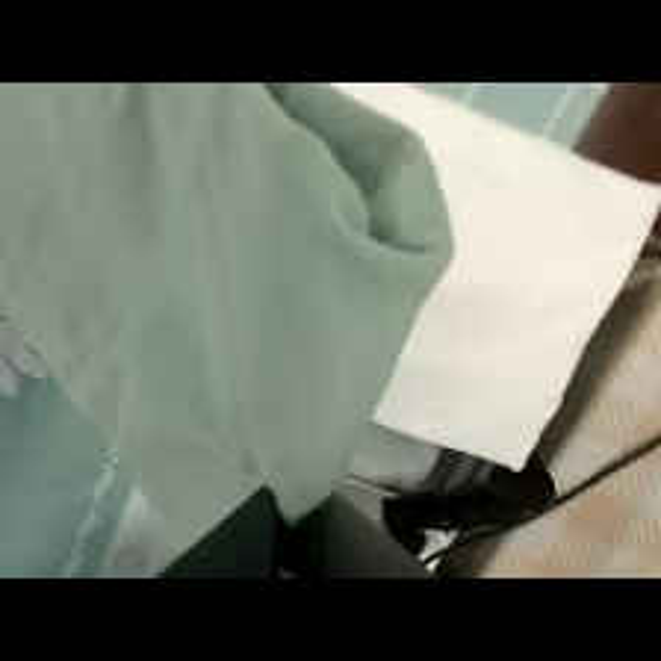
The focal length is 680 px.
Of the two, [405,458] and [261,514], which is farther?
[405,458]

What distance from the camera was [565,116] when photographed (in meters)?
0.413

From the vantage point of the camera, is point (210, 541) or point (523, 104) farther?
point (523, 104)

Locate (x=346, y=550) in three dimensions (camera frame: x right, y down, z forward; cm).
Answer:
(1.3, 3.9, 14.3)

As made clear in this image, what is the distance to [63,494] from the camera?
0.472 metres

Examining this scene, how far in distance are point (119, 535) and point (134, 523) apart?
14 millimetres

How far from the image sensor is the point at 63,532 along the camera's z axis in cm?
48.0

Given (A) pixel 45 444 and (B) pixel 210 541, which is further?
(A) pixel 45 444

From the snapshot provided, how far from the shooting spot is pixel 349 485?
1.558 ft

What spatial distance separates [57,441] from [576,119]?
0.393m

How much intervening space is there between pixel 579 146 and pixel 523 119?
39mm

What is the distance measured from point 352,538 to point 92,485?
35.9 centimetres

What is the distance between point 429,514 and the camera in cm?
48.2

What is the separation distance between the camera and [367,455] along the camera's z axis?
471 mm

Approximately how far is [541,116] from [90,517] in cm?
39.7

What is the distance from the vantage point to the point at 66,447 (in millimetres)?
464

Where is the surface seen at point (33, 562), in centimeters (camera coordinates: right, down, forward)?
(-18.1, 14.0, 48.5)

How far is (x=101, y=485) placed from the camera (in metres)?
0.472

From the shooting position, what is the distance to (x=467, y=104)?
1.348ft

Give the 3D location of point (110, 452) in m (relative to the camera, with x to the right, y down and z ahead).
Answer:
(-0.121, 0.059, 0.466)

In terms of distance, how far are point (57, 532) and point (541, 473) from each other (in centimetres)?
34.6
